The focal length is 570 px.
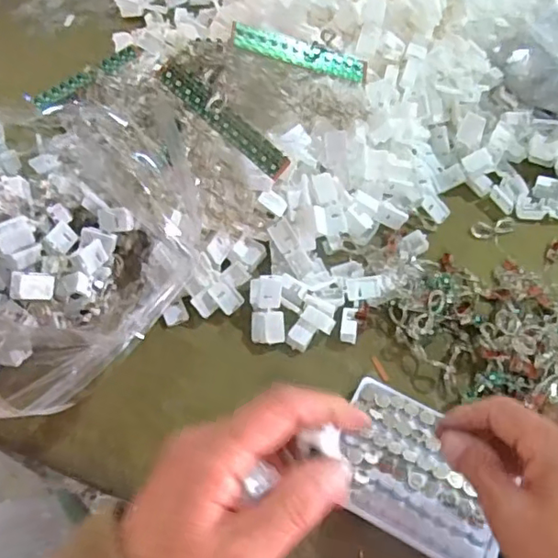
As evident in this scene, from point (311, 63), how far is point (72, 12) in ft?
1.191

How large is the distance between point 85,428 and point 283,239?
8.55 inches

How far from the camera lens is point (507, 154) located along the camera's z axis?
1.810 ft

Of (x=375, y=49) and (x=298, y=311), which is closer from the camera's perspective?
(x=298, y=311)

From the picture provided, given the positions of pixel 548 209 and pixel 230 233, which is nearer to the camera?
pixel 230 233

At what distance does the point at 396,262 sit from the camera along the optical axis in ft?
1.595

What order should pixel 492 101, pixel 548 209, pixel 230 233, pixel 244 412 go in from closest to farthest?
pixel 244 412, pixel 230 233, pixel 548 209, pixel 492 101

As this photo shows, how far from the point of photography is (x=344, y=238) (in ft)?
1.663

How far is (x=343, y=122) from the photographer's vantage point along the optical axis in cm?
49.6

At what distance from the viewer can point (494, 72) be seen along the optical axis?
0.563 meters

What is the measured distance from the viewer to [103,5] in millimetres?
686

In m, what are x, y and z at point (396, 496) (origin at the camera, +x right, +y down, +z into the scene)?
(0.082, 0.151, 0.394)

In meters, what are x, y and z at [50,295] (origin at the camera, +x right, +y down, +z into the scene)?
(-0.164, 0.012, 0.406)

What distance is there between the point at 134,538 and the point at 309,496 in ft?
0.246

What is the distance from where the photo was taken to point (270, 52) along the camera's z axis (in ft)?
1.555

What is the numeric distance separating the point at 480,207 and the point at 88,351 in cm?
38.1

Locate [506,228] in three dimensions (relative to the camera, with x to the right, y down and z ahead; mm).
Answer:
(210, -47, 523)

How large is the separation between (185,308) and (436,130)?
0.993 ft

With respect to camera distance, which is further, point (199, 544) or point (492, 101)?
point (492, 101)

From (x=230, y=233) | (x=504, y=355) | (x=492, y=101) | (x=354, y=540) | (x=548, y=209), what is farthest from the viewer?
(x=492, y=101)

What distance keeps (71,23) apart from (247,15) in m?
0.227

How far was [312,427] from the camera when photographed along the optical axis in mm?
253

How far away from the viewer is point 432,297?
463mm
